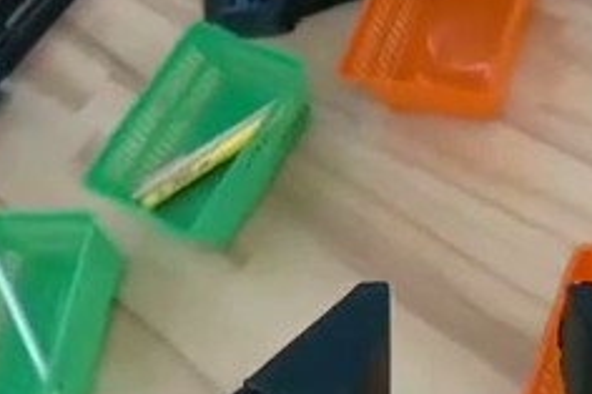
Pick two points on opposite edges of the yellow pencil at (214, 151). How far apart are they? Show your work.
True size ~ 11.1 cm
Edge pixels: (138, 199), (264, 121)
Size in pixels = sqrt((264 - 138)**2 + (199 - 121)**2) = 148 px
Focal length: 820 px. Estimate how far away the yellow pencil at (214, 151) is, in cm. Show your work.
Depth = focal length * true size / size in pixels = 820 * 11.1 / 148 = 61.5 cm
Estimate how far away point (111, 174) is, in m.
0.601
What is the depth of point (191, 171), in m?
0.605
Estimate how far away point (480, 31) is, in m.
0.610
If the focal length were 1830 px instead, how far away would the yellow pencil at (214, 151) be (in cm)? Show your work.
Depth = focal length * true size / size in pixels = 1830 * 11.1 / 148 = 137.2 cm
